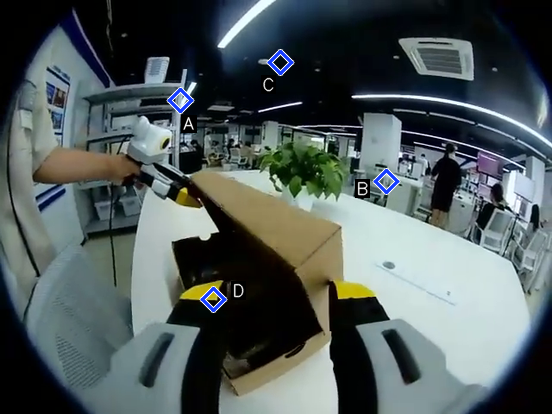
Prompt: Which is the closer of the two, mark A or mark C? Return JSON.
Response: {"answer": "mark A"}

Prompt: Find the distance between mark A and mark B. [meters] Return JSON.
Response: {"answer_m": 3.39}

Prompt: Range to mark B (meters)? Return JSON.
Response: {"answer_m": 2.75}

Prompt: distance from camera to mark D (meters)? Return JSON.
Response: {"answer_m": 0.08}

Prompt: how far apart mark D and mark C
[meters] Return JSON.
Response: {"answer_m": 3.71}

